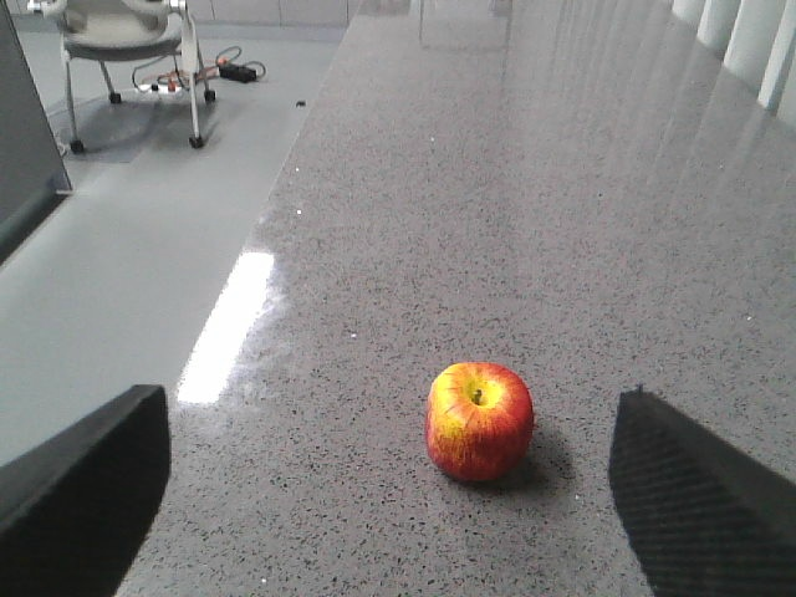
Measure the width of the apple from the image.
66 millimetres, roughly.
